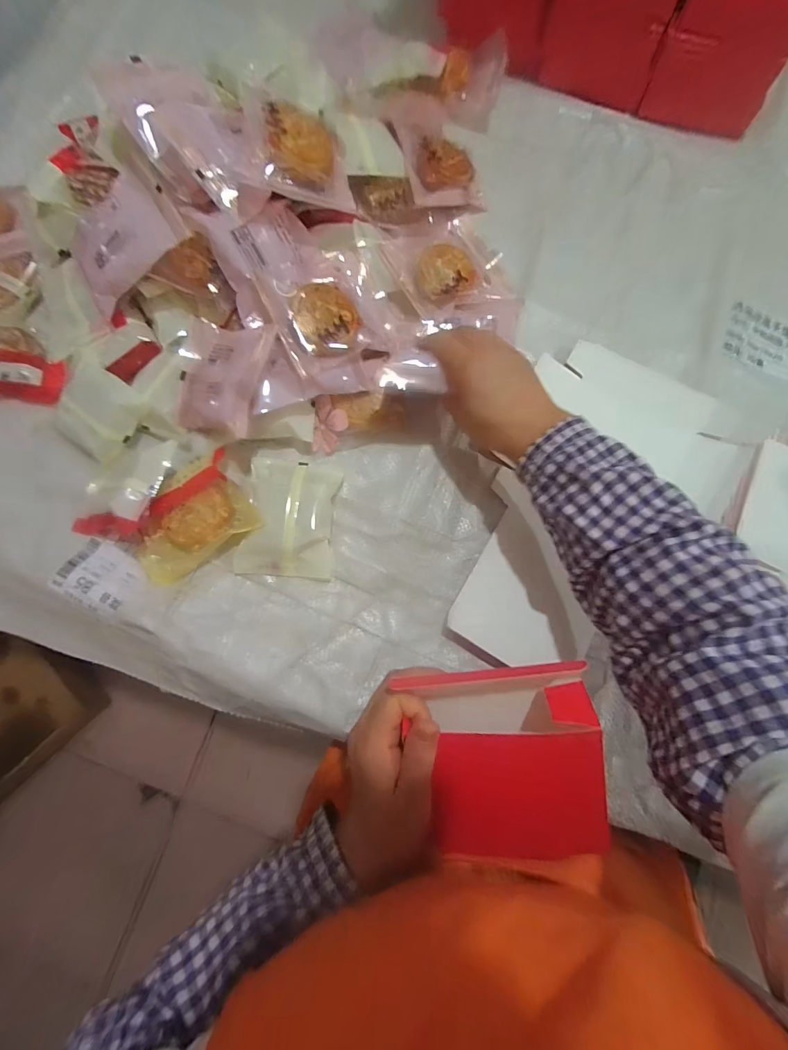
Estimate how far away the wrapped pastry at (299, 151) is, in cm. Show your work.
Edges: (245, 90), (355, 212)
Physical size: about 16.0 cm
Apparent size = sqrt((355 - 245)^2 + (212 - 90)^2) = 164 px
Focal length: about 410 px
Distance from the camera = focal length * physical size / apparent size = 410 * 16.0 / 164 = 40.0 cm
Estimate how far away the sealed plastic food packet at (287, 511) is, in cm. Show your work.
Edges: (293, 457), (279, 577)
Physical size: about 11.9 cm
Apparent size = sqrt((293 - 279)^2 + (577 - 457)^2) = 121 px
Distance from the camera = focal length * physical size / apparent size = 410 * 11.9 / 121 = 40.3 cm
